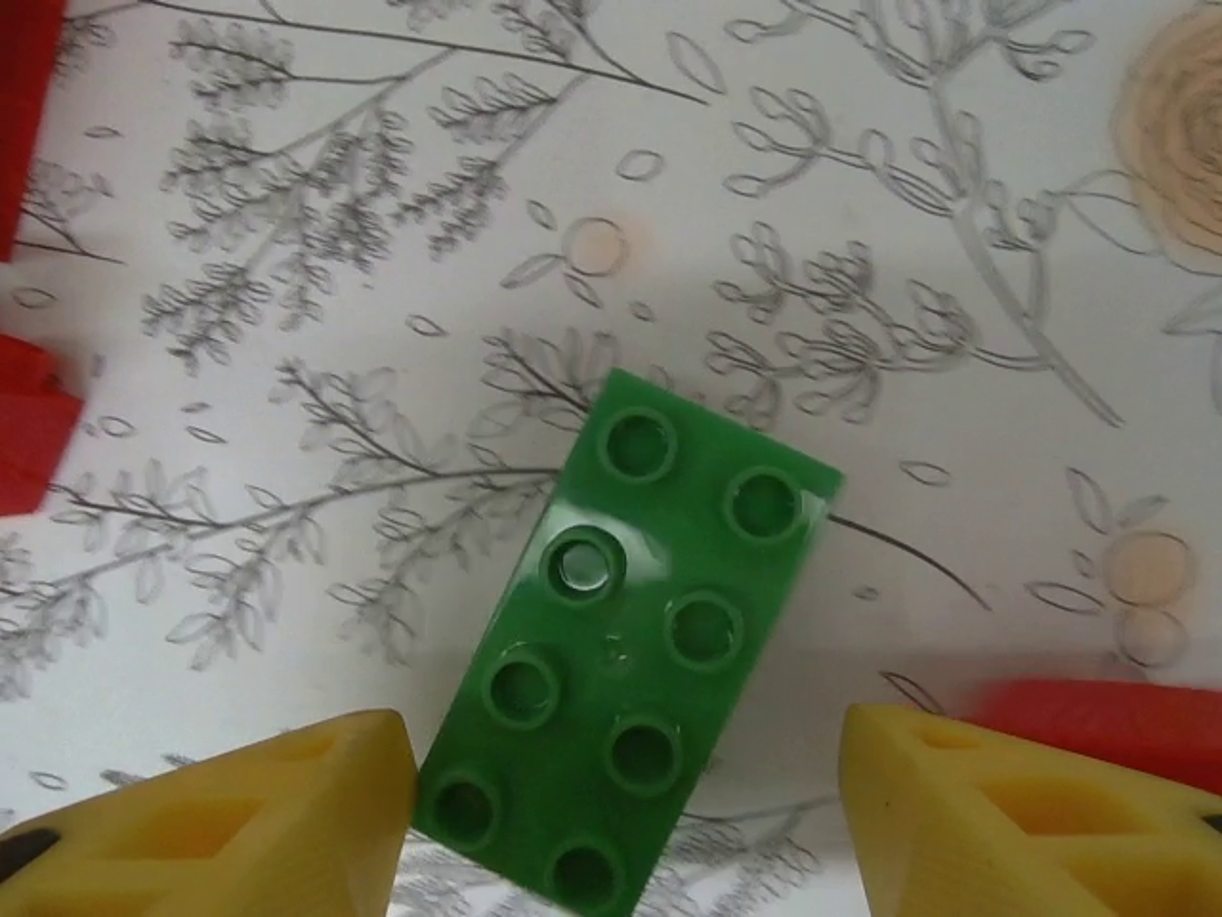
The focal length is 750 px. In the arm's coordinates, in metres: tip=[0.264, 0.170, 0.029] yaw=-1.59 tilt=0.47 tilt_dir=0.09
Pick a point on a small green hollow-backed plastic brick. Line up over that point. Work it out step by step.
Small green hollow-backed plastic brick: pixel (663, 554)
Where the gripper would land: (626, 742)
Error right in the image ≈ 0.006 m
Error up in the image ≈ 0.024 m
Image right, in the arm's axes = (cos(yaw), sin(yaw)) = (cos(-1.59), sin(-1.59)) = (-0.019, -1.000)
Image up, in the arm's axes = (-sin(yaw), cos(yaw)) = (1.000, -0.019)
Move = error right × image right + error up × image up = 0.006 × (-0.019, -1.000) + 0.024 × (1.000, -0.019) = (0.024, -0.006) m
Target = tip + move = (0.264, 0.170) + (0.024, -0.006) = (0.288, 0.164) m
Distance to move = √(0.024² + (-0.006)²) = 0.025 m
Lined up before moving (within 0.02 m)? 0.025 ≥ 0.02, so no
